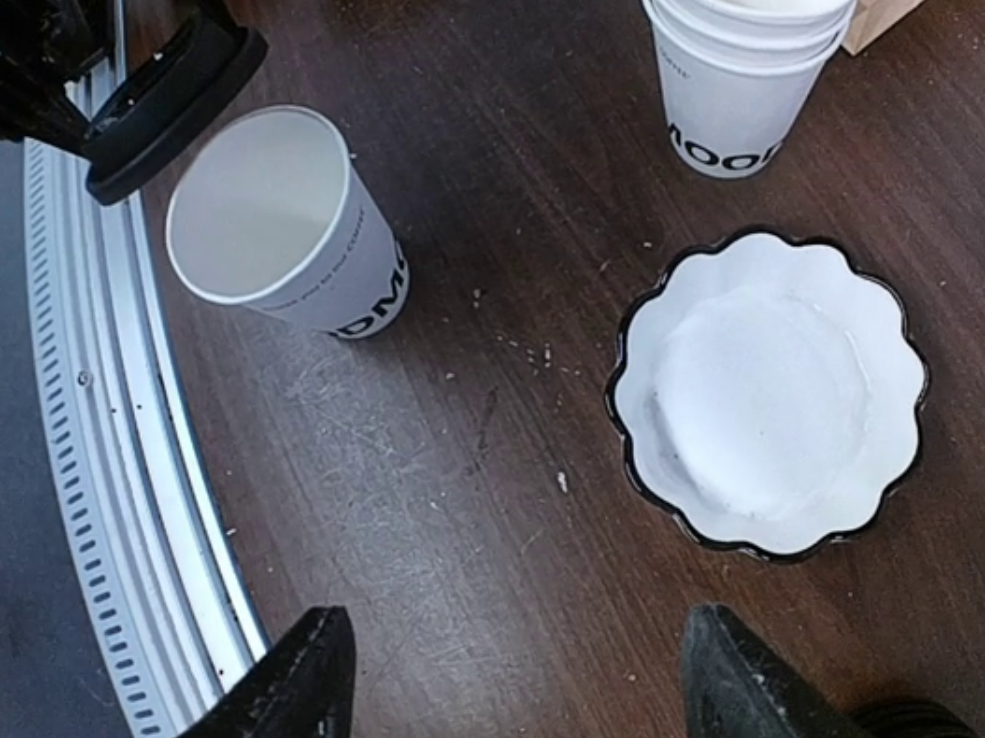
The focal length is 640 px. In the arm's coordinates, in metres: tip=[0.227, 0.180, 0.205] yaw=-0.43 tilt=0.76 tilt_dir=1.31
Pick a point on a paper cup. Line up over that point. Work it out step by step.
Paper cup: at (279, 234)
Going straight down, the gripper lands at: (588, 561)
Offset right in the image ≈ -0.132 m
Offset up in the image ≈ 0.149 m
Image right, in the arm's axes = (cos(yaw), sin(yaw)) = (cos(-0.43), sin(-0.43)) = (0.909, -0.417)
Image up, in the arm's axes = (-sin(yaw), cos(yaw)) = (0.417, 0.909)
Move = offset right × image right + offset up × image up = -0.132 × (0.909, -0.417) + 0.149 × (0.417, 0.909) = (-0.058, 0.190) m
Target = tip + move = (0.227, 0.180) + (-0.058, 0.190) = (0.169, 0.370) m
Distance to move = √((-0.058)² + 0.190²) = 0.199 m
Lined up to begin with (within 0.02 m)? 0.199 ≥ 0.02, so no
